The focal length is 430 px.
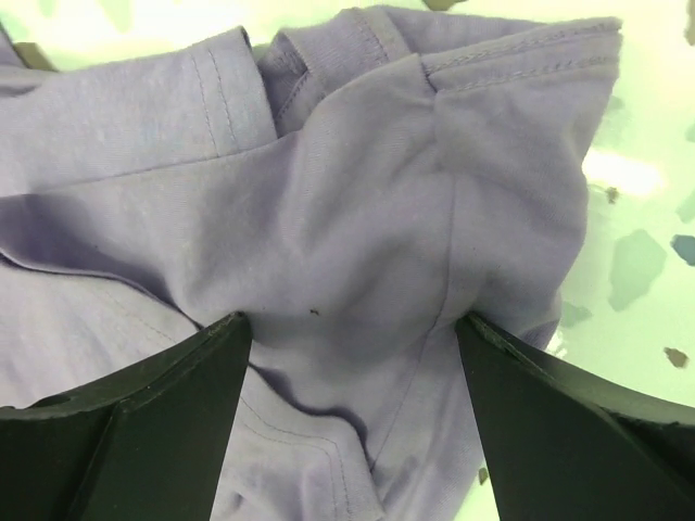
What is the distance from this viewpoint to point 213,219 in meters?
0.135

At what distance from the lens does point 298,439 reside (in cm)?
16.8

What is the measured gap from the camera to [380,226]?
0.128 m

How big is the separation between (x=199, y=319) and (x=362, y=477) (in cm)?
9.1

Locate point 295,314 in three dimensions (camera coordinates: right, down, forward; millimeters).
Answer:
(-20, 16, 142)

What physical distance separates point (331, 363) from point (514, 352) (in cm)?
7.1

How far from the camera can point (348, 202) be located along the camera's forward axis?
5.05 inches

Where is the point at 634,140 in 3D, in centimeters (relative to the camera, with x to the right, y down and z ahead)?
(8.0, -3.6, 12.2)

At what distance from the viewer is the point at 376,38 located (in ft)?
0.387

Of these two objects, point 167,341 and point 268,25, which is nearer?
point 268,25

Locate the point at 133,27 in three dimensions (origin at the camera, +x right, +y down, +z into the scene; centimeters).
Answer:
(-7.4, -7.9, 14.0)

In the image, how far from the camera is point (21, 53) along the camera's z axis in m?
0.151

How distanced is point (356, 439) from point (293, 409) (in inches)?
1.07

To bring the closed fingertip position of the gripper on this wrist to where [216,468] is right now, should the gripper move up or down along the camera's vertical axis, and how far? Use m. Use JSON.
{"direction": "down", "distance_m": 0.035}

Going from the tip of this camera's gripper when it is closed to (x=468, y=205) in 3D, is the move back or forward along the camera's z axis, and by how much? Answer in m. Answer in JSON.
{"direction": "back", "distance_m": 0.025}

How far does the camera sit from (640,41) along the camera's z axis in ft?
0.371

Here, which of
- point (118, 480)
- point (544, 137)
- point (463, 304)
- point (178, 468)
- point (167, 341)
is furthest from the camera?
point (167, 341)

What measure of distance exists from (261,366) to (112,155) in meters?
0.087

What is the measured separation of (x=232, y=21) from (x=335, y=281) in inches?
3.46

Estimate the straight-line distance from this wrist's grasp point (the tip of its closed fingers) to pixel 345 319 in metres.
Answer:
0.006

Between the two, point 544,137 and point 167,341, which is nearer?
point 544,137

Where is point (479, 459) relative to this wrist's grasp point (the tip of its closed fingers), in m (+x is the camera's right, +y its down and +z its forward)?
(0.049, 0.056, 0.014)

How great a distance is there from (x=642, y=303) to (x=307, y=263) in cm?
10.9

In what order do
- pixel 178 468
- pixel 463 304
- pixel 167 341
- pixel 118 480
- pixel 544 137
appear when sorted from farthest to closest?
pixel 167 341
pixel 463 304
pixel 544 137
pixel 178 468
pixel 118 480

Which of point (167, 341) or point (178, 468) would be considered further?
point (167, 341)

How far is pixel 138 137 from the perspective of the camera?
5.27 inches

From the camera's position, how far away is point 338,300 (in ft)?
0.456
